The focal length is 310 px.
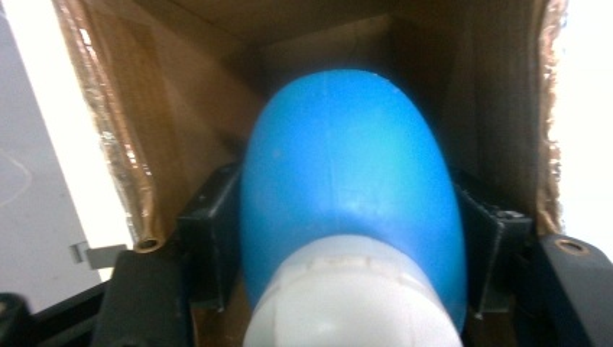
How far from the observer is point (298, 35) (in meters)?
0.214

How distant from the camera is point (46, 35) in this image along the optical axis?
25.2 cm

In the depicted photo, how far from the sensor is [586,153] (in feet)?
0.691

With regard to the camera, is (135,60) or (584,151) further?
(584,151)

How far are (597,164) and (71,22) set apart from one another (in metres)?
0.288

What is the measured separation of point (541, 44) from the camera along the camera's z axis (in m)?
0.050

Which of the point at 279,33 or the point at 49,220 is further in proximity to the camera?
the point at 49,220

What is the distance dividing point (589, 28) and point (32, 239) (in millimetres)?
1421

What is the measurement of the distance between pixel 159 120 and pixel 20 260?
4.556 ft

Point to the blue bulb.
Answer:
[350, 181]

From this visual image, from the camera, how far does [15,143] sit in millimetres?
974

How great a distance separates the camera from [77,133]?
269 millimetres

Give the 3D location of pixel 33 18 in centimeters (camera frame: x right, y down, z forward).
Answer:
(-21.8, -12.5, 25.0)

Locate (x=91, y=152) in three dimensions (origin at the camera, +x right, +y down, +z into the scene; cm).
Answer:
(-18.7, -1.9, 27.1)

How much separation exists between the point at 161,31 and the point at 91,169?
229mm

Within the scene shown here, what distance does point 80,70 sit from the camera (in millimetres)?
70

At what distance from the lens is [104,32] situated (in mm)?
75

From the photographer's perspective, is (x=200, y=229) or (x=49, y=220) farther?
(x=49, y=220)
